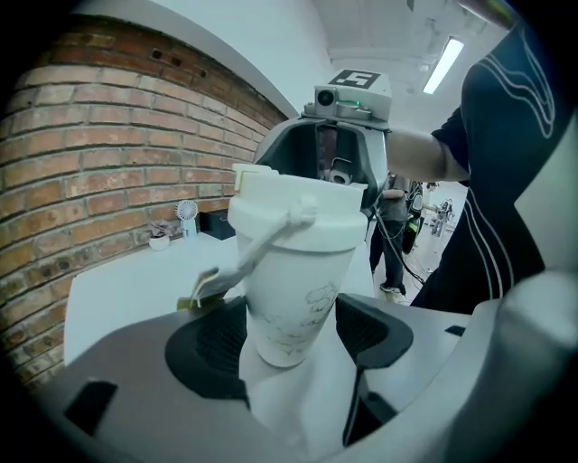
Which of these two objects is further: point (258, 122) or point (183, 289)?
point (258, 122)

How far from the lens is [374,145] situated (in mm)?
89

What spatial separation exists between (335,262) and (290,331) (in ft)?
0.213

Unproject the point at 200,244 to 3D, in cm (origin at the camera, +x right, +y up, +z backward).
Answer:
(-28.5, -4.5, -38.6)

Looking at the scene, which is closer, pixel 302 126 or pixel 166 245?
pixel 302 126

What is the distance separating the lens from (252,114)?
562 mm

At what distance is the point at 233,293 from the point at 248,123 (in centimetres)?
73.9

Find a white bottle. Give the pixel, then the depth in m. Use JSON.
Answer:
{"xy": [291, 288], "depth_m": 0.057}

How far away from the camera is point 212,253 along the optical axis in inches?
13.71

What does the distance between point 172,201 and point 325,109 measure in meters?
0.491

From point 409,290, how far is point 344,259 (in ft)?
6.604

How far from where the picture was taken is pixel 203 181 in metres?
0.453

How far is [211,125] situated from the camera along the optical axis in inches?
16.00

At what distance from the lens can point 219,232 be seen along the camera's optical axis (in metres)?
0.432

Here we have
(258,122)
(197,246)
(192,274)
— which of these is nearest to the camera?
(192,274)

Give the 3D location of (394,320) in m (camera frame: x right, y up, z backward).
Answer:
(0.047, -0.041, -0.046)

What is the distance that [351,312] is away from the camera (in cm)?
6.7

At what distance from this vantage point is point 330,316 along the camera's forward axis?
20.2 cm
